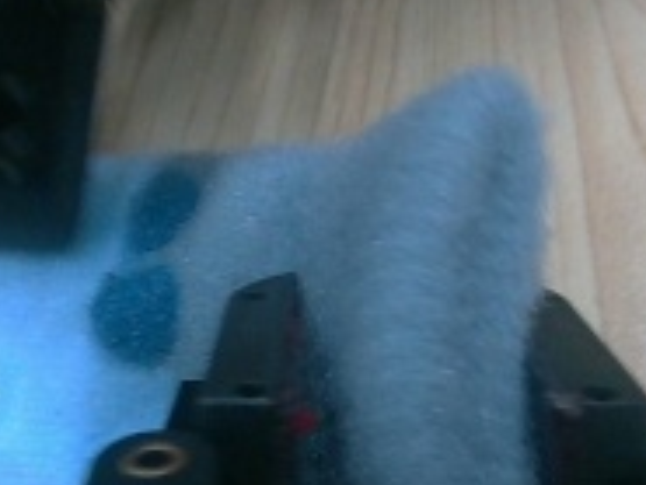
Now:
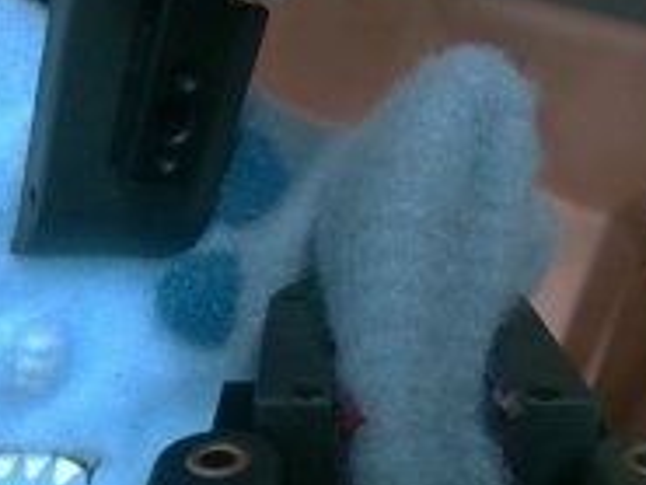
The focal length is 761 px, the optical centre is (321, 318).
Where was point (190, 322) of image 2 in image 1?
moved
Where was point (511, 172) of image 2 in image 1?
moved
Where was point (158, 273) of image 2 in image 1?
moved
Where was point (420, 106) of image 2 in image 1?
moved
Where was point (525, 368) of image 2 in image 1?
on the gripper
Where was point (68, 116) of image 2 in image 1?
moved
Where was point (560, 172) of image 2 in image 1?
out of view
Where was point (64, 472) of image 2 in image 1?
moved
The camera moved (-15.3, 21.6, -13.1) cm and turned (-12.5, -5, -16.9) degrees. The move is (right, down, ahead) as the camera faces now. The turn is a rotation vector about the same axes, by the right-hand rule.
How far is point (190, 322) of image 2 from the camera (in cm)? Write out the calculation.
Same point in image 1: it moved, so can't triangulate
Depth by eye ≈ 9.1 cm
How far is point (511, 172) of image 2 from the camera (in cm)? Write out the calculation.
Same point in image 1: it moved, so can't triangulate
Depth by eye ≈ 8.7 cm
